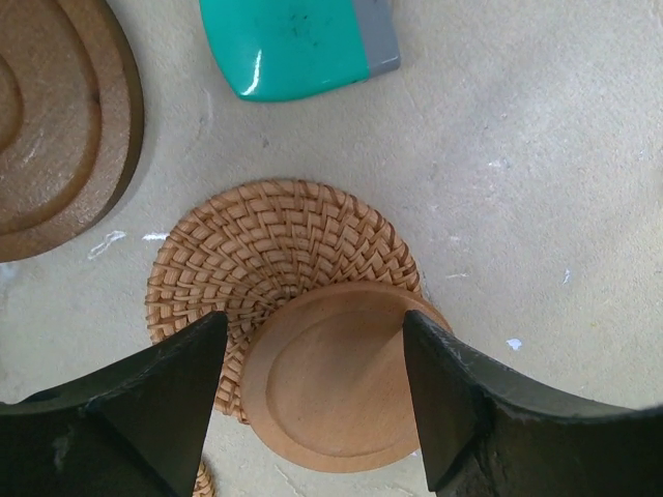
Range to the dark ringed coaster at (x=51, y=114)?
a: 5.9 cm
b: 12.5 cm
b

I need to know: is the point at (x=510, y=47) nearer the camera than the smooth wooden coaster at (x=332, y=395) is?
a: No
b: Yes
b

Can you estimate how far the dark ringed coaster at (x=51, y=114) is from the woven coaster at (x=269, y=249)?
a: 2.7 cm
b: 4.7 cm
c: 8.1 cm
c

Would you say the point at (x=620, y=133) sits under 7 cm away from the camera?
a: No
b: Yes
a

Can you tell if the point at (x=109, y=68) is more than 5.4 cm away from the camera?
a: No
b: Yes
b

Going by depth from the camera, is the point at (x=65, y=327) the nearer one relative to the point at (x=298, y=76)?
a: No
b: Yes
a

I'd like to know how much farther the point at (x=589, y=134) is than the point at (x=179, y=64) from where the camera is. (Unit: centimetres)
2.1 cm.

